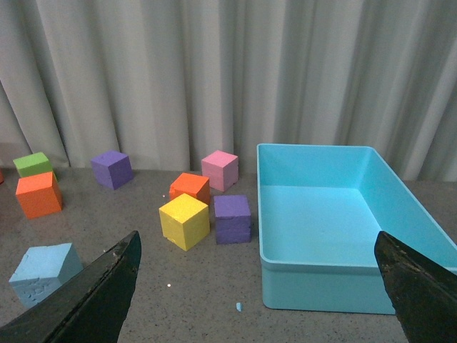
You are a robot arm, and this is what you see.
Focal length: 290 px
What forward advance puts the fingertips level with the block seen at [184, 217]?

about 27.8 centimetres

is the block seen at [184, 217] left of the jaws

yep

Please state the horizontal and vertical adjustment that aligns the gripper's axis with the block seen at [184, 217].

left by 7.8 centimetres, then down by 21.2 centimetres

